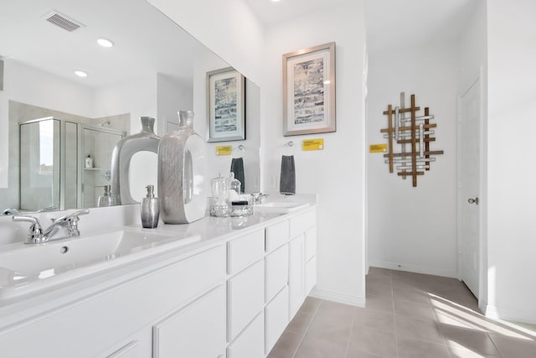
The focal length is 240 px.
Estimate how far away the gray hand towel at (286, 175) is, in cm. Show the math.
Opposite edges: (287, 155), (287, 195)
Real size ≈ 39.0 cm
Size in pixels = 195 − 155 = 40 px
Distance = focal length × real size / size in pixels = 240 × 39.0 / 40 = 234.0 cm
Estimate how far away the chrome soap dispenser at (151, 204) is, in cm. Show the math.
Opposite edges: (150, 184), (149, 228)
Real size ≈ 20.1 cm
Size in pixels = √((150 − 149)² + (228 − 184)²) = 44 px
Distance = focal length × real size / size in pixels = 240 × 20.1 / 44 = 109.6 cm
